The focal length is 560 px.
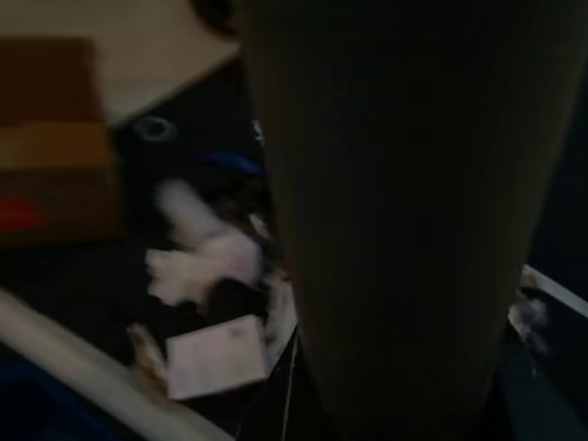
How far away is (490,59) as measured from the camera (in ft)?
0.142

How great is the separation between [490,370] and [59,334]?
92.4cm

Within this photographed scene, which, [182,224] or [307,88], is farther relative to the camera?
[182,224]

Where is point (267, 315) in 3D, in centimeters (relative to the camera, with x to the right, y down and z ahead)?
(-4.2, 15.3, 92.8)

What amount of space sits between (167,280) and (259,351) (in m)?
0.198

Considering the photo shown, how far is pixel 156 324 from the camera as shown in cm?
92.5

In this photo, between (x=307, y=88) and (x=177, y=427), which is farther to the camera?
(x=177, y=427)

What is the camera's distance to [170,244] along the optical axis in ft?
3.360

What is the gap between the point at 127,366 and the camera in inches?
34.59

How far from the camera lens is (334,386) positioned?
2.56 inches

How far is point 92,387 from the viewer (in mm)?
851

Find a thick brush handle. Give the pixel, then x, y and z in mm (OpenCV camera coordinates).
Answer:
(409, 177), at (10, -4, 50)

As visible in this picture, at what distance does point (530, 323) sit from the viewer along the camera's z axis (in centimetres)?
98.5

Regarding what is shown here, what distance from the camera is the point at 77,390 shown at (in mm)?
845

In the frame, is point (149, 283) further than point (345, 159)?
Yes

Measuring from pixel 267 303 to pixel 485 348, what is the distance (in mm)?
892

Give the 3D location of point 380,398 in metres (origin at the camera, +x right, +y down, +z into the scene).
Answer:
(0.010, 0.020, 0.063)
